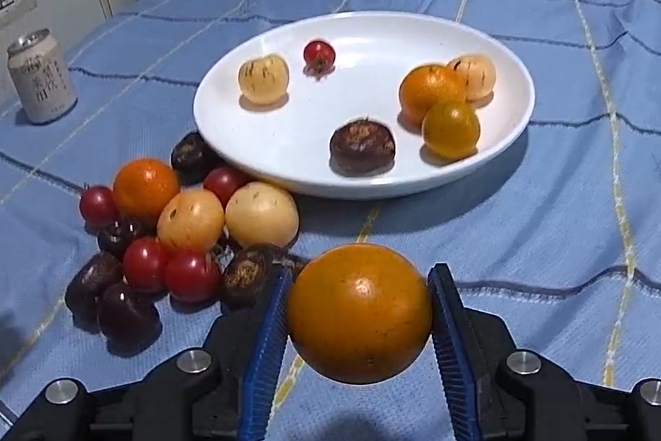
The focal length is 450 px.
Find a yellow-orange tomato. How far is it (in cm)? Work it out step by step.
Location: (450, 130)
Edges: (421, 130), (480, 130)
Size in pixels = 480 − 421 = 59 px
Real size ≈ 3.7 cm
Distance = focal length × real size ÷ size in pixels = 450 × 3.7 ÷ 59 = 28.2 cm
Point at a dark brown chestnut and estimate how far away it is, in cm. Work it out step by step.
Location: (364, 143)
Edges: (330, 150), (394, 143)
Size in pixels = √((394 − 330)² + (150 − 143)²) = 64 px
Real size ≈ 4.0 cm
Distance = focal length × real size ÷ size in pixels = 450 × 4.0 ÷ 64 = 28.1 cm
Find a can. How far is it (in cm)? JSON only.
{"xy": [40, 77], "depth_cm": 37.4}
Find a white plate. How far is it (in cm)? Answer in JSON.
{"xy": [282, 143], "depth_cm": 32.3}
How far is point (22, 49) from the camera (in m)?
0.355
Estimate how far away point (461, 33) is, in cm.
39.9
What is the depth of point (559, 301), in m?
0.208
